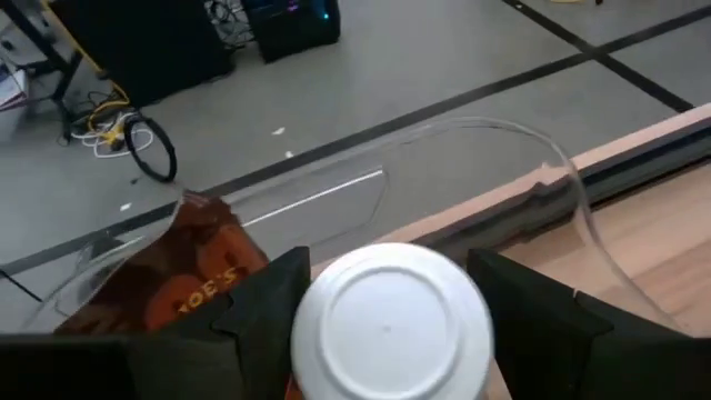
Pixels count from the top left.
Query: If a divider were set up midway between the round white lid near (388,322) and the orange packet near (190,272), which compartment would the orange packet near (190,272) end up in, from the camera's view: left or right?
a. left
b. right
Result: a
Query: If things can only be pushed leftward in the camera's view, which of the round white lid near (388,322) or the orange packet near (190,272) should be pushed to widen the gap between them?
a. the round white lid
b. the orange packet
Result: b
